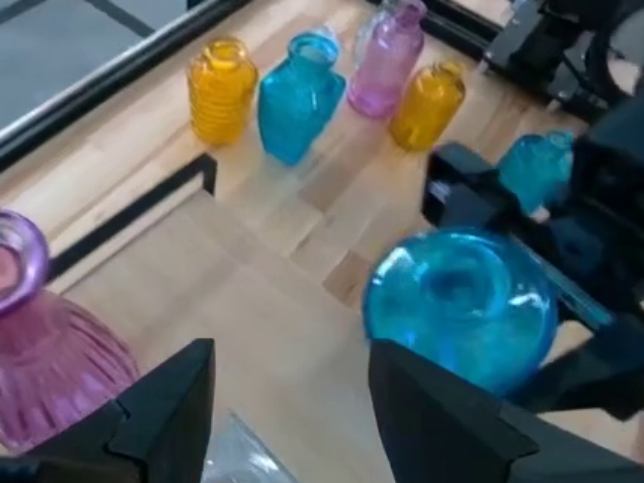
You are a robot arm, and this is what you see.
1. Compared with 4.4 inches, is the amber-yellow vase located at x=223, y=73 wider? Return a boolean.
false
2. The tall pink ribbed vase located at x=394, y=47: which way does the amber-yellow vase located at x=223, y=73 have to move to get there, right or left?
right
